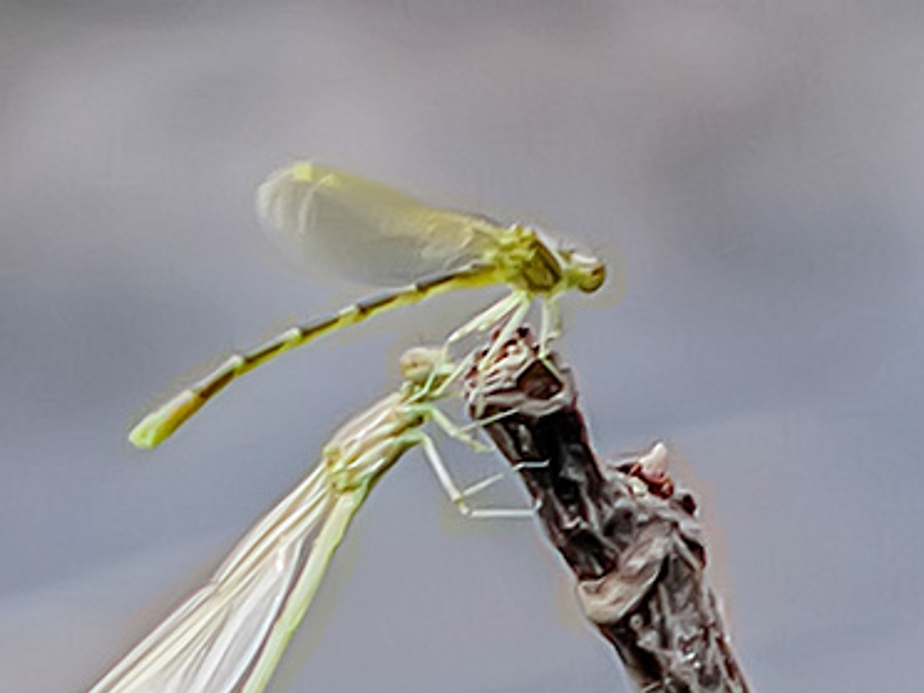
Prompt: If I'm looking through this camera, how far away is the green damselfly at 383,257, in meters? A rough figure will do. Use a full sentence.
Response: Measured from the camera, the green damselfly at 383,257 is 0.14 m away.

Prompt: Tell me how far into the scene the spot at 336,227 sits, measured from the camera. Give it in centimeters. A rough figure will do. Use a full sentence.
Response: The range from the camera to the spot at 336,227 is 14 cm.

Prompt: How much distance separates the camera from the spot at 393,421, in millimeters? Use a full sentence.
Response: In this image, the depth of the spot at 393,421 is roughly 141 mm.

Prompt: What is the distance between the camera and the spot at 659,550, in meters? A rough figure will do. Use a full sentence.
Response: From the lens, the spot at 659,550 is about 0.13 m away.

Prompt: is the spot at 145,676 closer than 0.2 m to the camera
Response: yes

